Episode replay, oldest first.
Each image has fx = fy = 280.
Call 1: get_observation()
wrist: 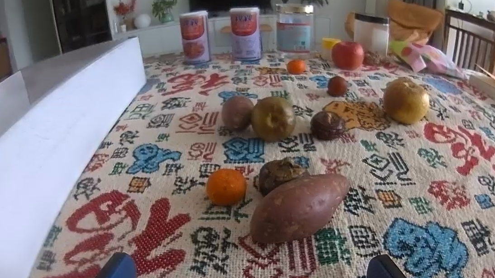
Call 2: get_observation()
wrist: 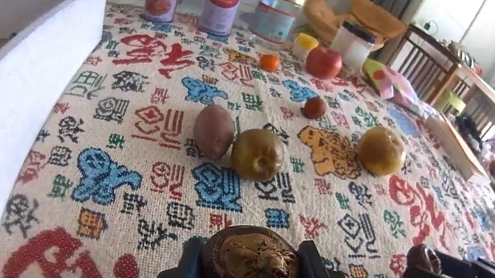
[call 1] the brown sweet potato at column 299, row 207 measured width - 0.04 m
